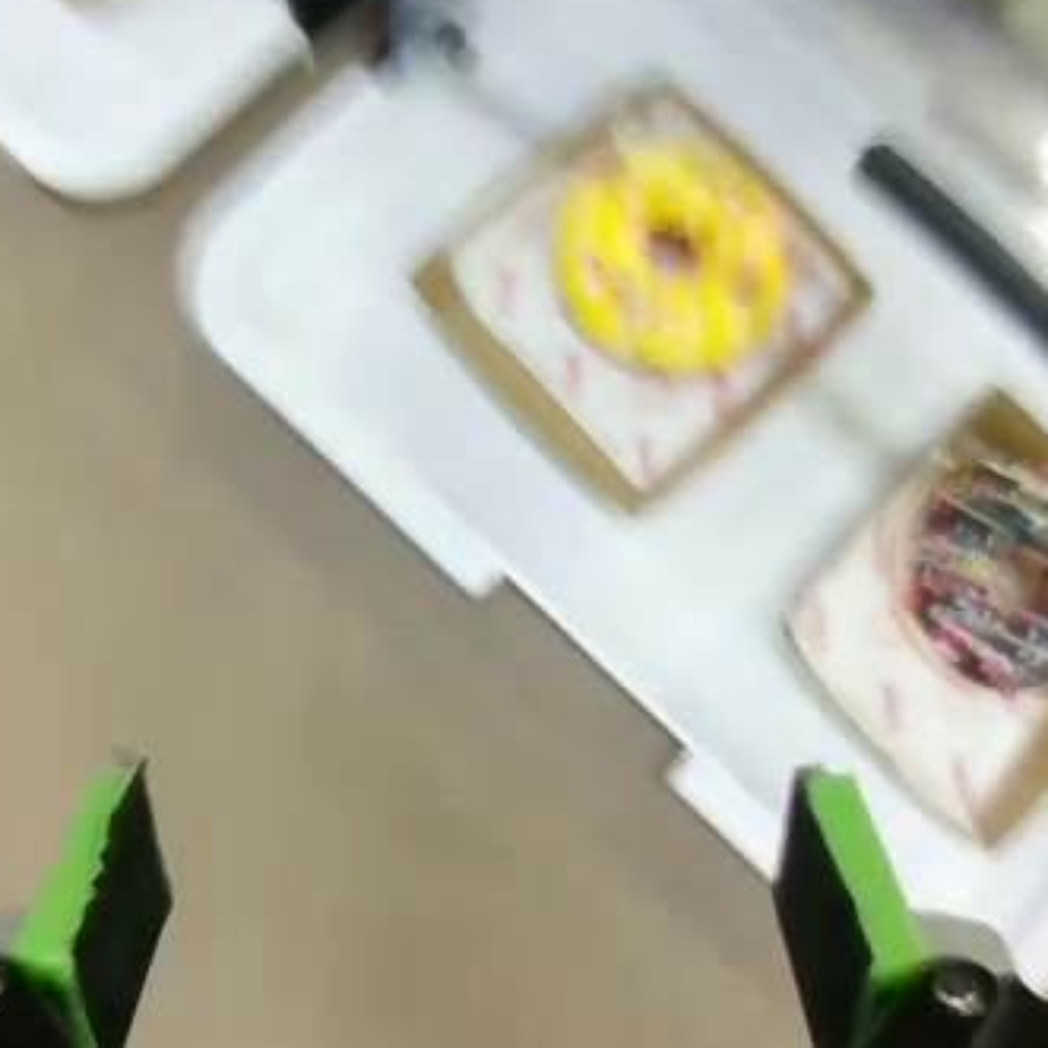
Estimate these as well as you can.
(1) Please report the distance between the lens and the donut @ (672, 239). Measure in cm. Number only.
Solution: 43.9
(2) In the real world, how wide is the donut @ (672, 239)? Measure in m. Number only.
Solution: 0.091
